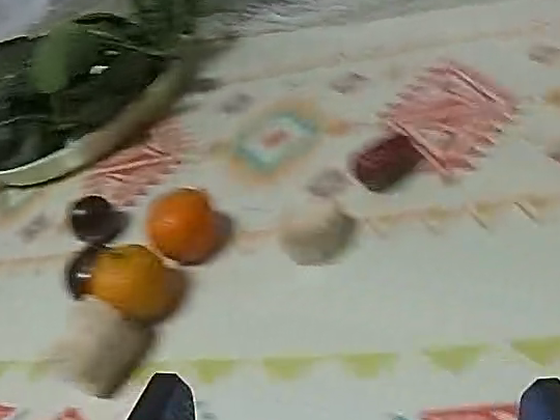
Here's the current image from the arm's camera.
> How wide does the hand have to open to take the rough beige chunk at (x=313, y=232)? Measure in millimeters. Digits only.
28
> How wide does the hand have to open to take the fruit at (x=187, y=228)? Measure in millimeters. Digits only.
33
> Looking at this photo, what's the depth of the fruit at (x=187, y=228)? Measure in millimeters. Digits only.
266
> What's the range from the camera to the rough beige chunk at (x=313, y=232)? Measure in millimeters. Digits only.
250
